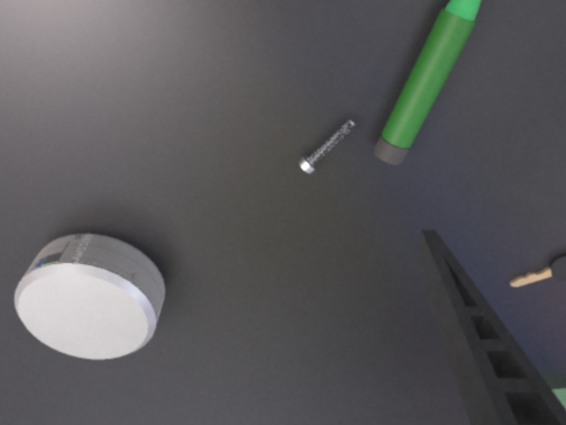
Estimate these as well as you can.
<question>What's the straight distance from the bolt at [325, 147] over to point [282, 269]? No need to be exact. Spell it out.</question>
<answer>Ninety-six millimetres</answer>
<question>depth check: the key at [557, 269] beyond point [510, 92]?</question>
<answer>Yes</answer>
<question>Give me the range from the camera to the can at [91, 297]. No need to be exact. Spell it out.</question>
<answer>Two hundred sixty-four millimetres</answer>
